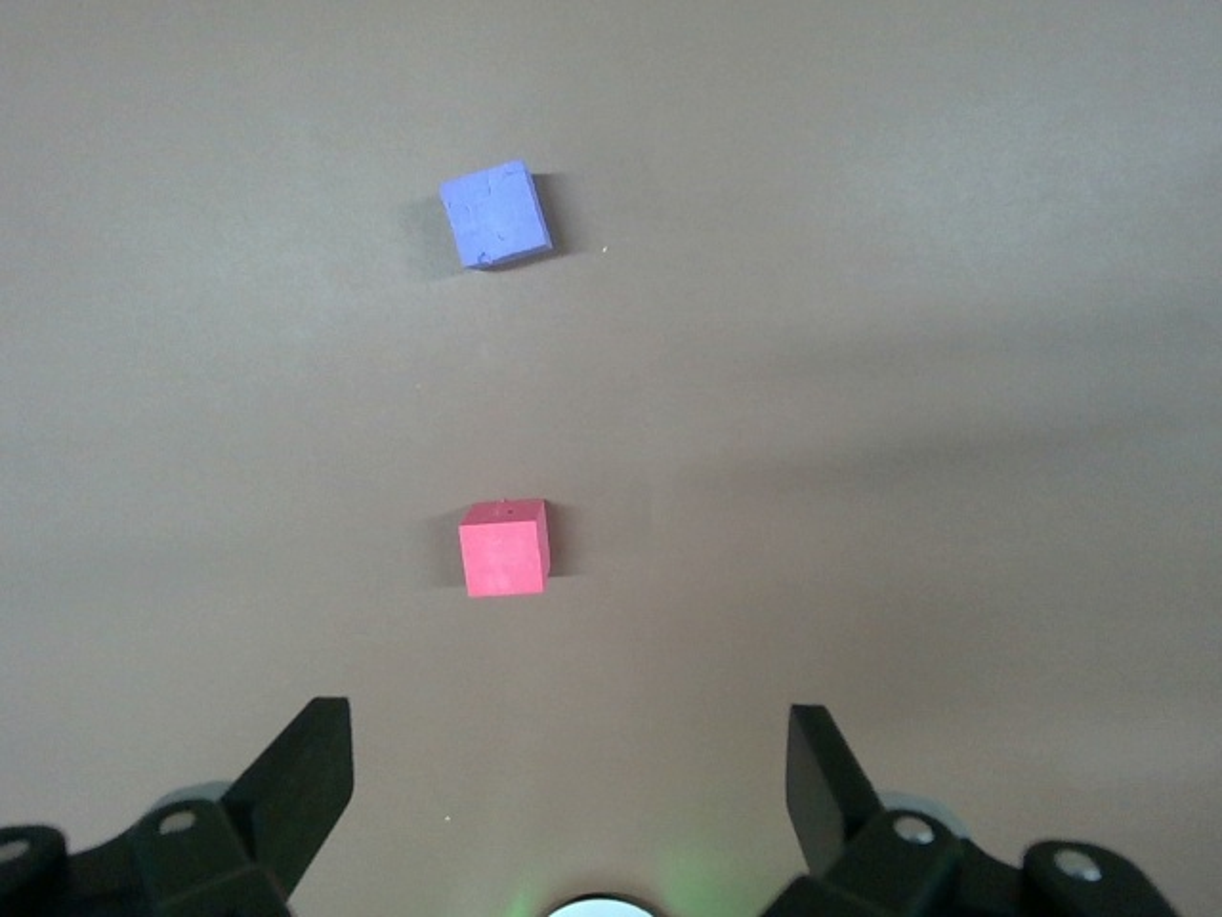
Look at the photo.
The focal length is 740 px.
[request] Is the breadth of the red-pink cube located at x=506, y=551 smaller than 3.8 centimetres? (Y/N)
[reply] N.
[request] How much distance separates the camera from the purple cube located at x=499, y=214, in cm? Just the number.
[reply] 51.2
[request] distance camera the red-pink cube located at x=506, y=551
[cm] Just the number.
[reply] 56.7
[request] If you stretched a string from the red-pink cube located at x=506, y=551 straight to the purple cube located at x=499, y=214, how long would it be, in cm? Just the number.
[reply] 24.5
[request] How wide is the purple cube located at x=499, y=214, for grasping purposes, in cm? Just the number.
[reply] 6.5
